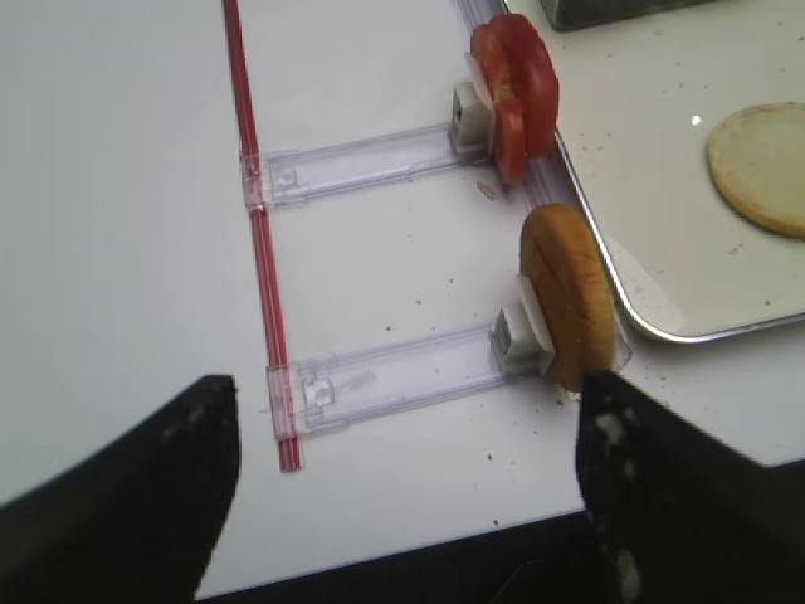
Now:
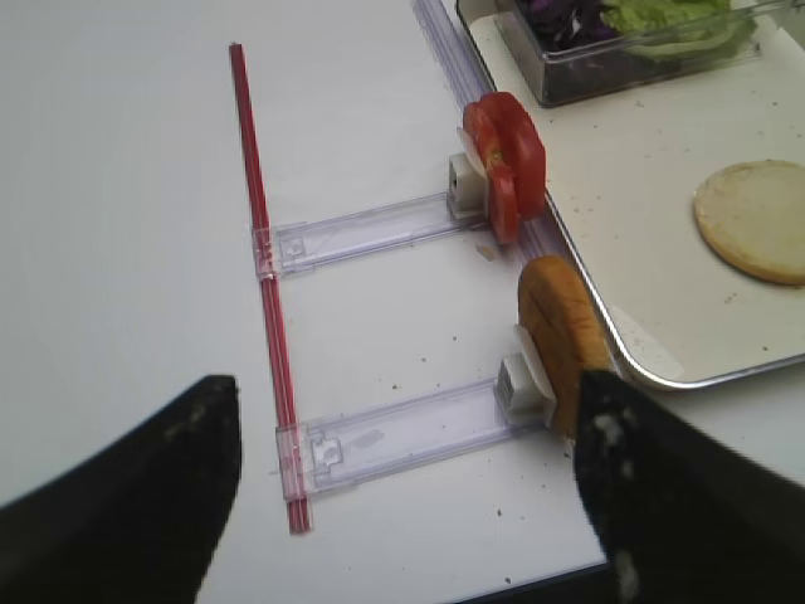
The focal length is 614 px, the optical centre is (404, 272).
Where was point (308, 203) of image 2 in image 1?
[301, 129]
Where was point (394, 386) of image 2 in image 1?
[388, 328]
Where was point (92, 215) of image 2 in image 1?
[68, 133]
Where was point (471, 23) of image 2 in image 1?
out of view
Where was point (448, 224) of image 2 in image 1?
[449, 159]
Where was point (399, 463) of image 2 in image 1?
[391, 406]
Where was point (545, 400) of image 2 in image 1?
[543, 352]
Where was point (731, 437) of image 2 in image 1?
[725, 390]
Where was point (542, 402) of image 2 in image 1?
[540, 352]
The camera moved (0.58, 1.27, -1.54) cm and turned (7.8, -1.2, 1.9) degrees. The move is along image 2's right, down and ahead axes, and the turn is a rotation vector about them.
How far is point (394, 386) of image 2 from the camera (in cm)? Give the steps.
Same point in image 1: (388, 328)
Lens distortion: small
With the camera's turn undone = (388, 328) rotated by (-7.8, 1.2, -1.9) degrees = (404, 414)
Parallax in y = 414 - 386 = 28 px
Pixels from centre = 414 - 272 = 142 px
Depth = (focal length · move down - pixels from centre · move ahead) / parallax = (614 · 1.27 - 142 · (-1.54)) / 28 = (779.78 - (-218.68)) / 28 = 998.46 / 28 = 35.7 cm
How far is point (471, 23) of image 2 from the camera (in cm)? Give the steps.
Same point in image 1: out of view, so can't triangulate
Estimated depth ≈ 51.6 cm
